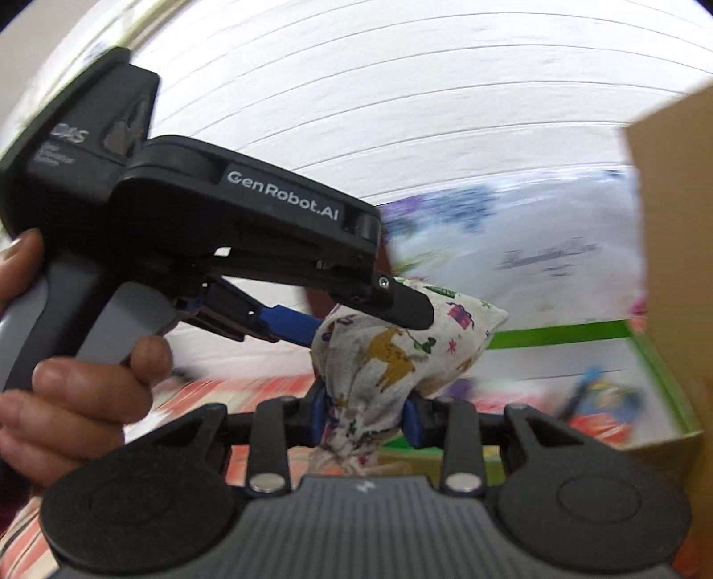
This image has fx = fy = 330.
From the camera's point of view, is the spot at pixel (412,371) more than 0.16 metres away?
Nope

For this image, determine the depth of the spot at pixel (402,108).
From the viewpoint of this photo, the spot at pixel (402,108) is 0.448 metres away.

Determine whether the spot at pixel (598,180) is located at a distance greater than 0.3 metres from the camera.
Yep

